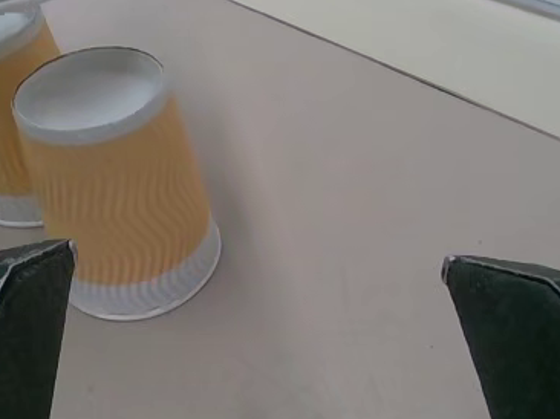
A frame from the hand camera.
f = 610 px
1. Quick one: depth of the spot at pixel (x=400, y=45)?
Roughly 37 centimeters.
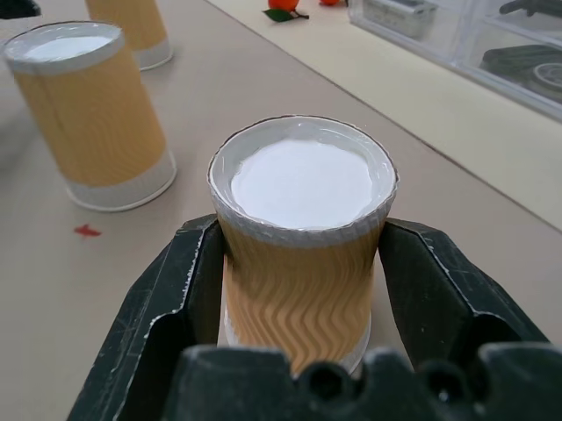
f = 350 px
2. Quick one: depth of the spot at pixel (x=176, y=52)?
Roughly 36 centimeters.
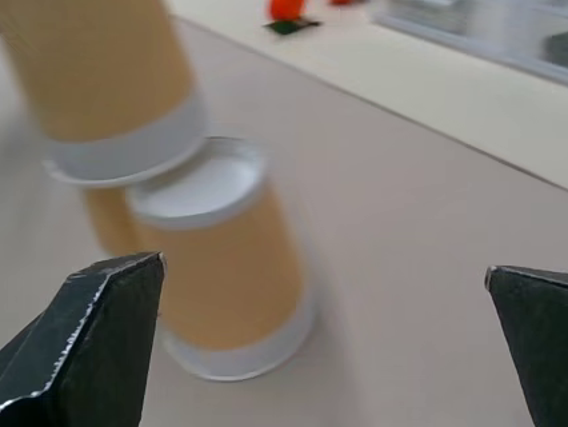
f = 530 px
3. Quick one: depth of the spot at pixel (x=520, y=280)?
Roughly 9 centimeters.
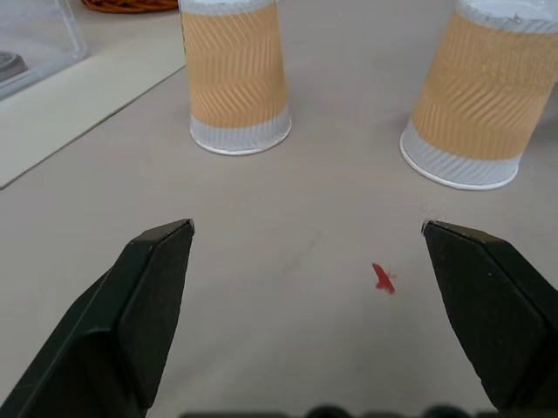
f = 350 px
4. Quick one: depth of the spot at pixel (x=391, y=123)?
Roughly 24 centimeters.
